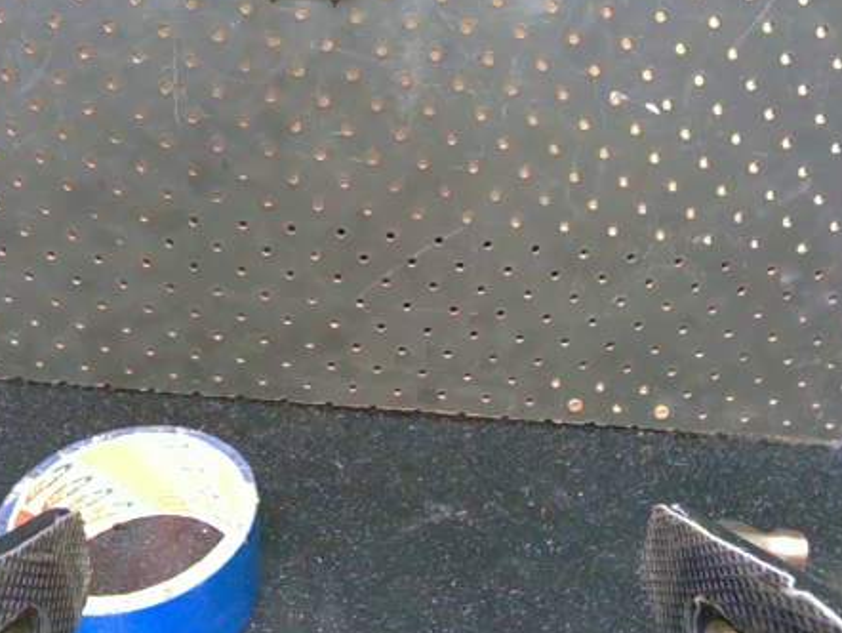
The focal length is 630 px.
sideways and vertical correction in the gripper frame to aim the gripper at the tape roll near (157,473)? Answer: left by 9.7 centimeters / down by 11.5 centimeters
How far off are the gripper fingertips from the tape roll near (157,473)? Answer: 20.4 centimeters
